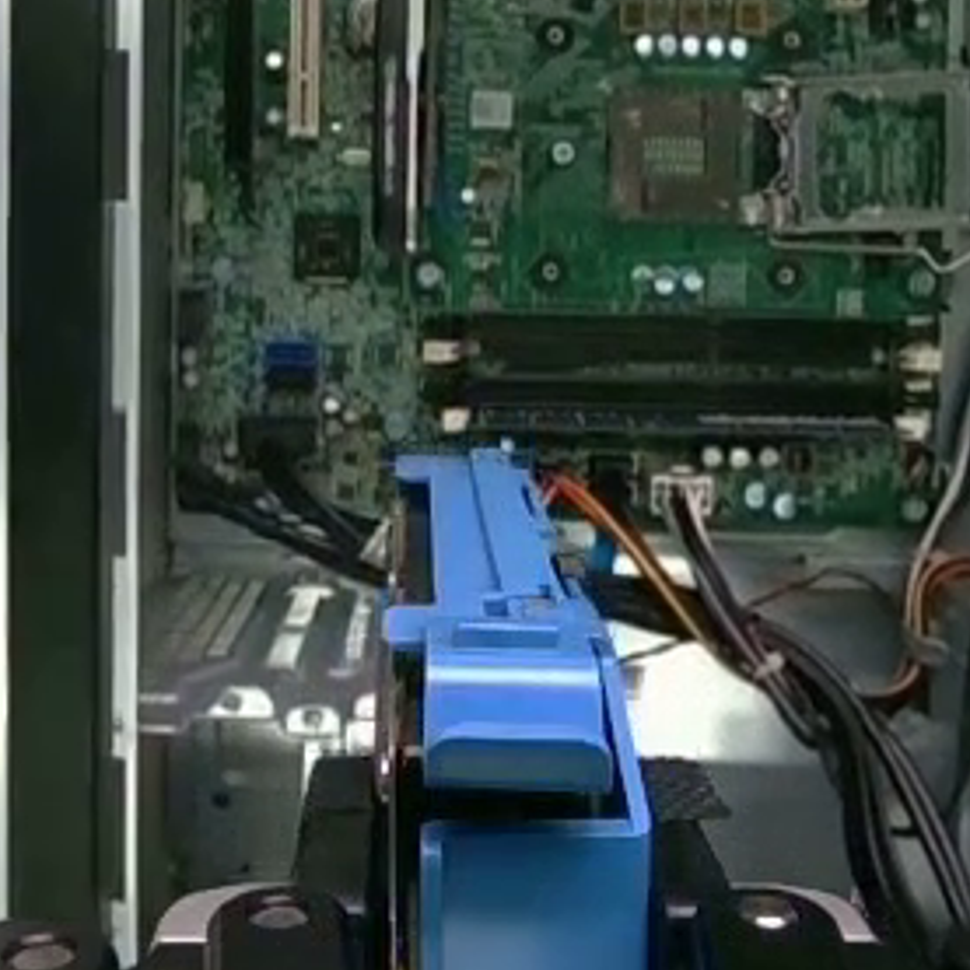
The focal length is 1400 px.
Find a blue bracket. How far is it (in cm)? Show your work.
Location: (537, 814)
Edges: (426, 791), (639, 775)
Size in the image = sqrt((639 - 426)^2 + (791 - 775)^2) = 214 px
True size ≈ 2.0 cm
Distance from the camera = focal length * true size / size in the image = 1400 * 2.0 / 214 = 13.1 cm
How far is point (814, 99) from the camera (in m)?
0.433
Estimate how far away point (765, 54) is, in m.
0.439
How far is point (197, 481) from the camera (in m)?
0.415
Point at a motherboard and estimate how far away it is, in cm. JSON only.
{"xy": [583, 124], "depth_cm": 44.2}
